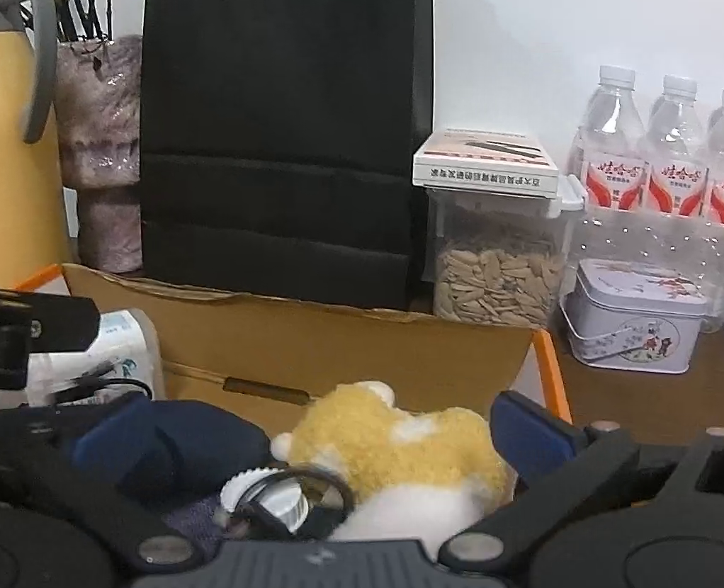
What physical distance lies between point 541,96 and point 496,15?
0.087 m

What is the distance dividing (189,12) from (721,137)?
486 millimetres

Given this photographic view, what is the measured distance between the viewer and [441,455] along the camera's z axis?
0.210m

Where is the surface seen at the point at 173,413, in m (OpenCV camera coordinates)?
(-0.090, 0.059, 0.241)

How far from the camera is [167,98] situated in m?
0.422

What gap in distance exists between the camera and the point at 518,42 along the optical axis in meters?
0.432

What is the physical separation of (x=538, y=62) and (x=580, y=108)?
0.058 metres

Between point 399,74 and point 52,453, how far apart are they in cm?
34.5

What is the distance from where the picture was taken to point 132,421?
0.370 ft

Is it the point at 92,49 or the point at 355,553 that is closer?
the point at 355,553

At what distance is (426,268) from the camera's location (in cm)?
43.3

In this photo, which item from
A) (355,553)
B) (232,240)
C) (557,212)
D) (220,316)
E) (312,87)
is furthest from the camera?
(232,240)

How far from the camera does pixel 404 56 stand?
1.144 feet

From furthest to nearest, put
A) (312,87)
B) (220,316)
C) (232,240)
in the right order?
(232,240), (312,87), (220,316)

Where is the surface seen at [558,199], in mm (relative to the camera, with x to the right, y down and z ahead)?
(140, -65, 352)

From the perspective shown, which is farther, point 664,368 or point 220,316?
point 664,368

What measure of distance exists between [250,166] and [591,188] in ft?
0.951

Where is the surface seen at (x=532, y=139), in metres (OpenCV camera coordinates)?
(0.158, -0.139, 0.453)

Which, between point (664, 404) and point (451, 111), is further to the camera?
point (451, 111)

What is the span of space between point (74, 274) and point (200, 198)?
14.4 centimetres

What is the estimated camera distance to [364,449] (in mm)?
227

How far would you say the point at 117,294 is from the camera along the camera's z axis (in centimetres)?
33.8

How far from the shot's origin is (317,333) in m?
0.313
